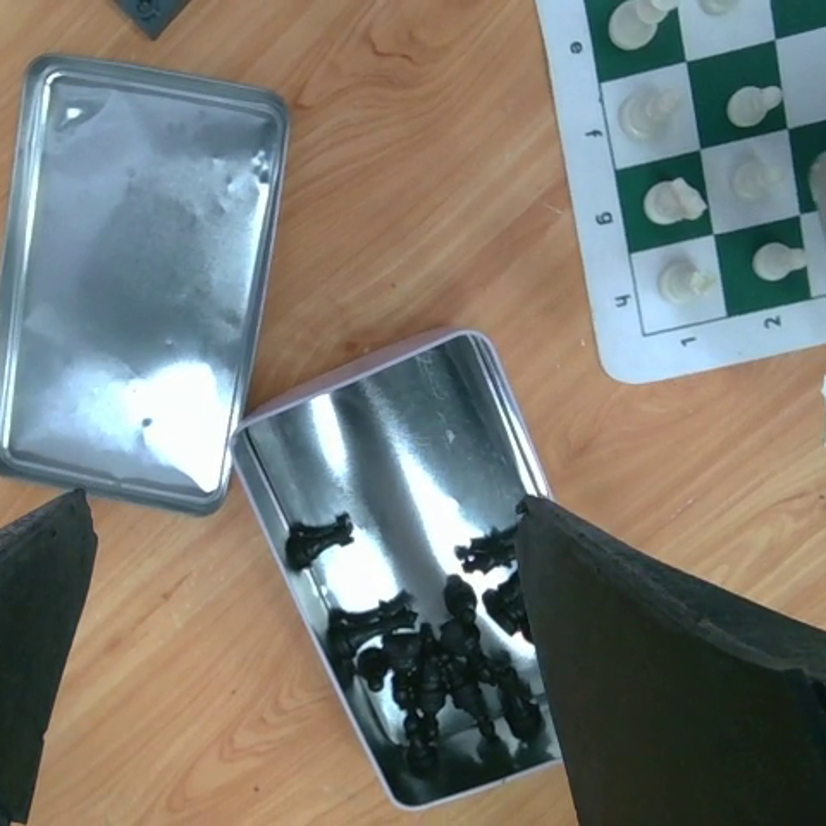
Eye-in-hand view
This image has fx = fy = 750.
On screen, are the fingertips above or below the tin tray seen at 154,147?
below
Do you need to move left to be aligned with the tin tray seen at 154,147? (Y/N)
Y
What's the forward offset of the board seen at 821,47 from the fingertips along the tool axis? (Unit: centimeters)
23.8 cm
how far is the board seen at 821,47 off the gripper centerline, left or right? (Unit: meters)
right: 0.216 m
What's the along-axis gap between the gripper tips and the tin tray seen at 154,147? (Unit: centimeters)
22.4 cm
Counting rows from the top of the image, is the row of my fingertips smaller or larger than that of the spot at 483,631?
smaller
